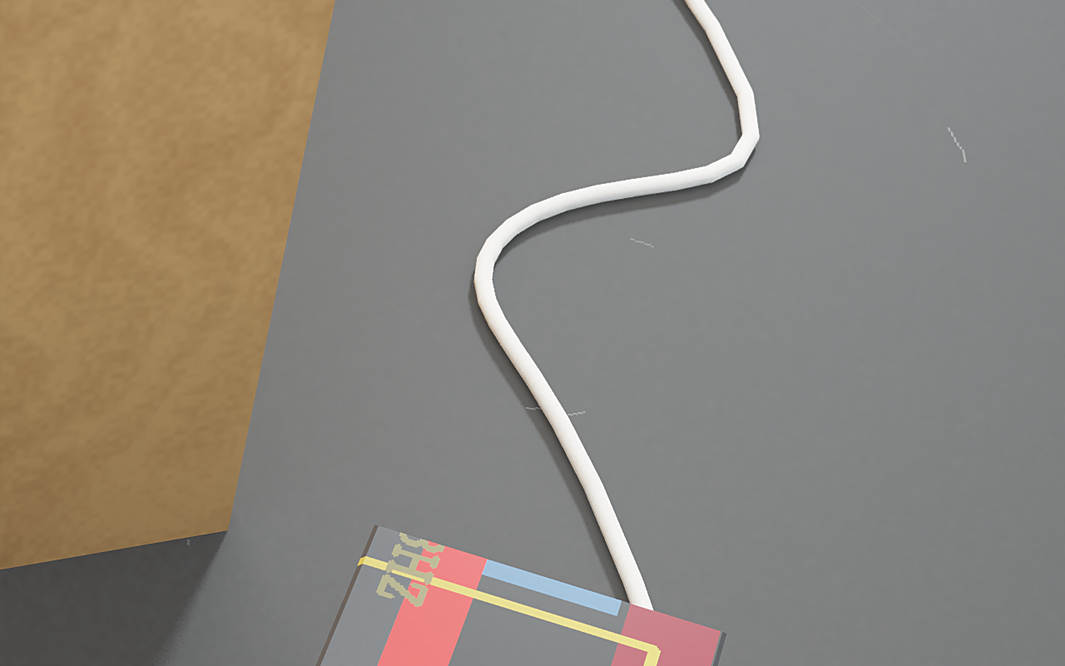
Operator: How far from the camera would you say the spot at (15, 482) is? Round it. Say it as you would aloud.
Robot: twenty-six inches
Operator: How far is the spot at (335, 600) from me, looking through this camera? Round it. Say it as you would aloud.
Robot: twenty-seven inches
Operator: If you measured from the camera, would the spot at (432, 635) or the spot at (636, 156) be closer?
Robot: the spot at (432, 635)
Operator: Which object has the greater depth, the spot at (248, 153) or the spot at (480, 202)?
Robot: the spot at (480, 202)
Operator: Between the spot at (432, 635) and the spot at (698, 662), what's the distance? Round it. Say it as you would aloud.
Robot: two inches
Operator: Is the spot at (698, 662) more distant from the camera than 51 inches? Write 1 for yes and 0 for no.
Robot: 0
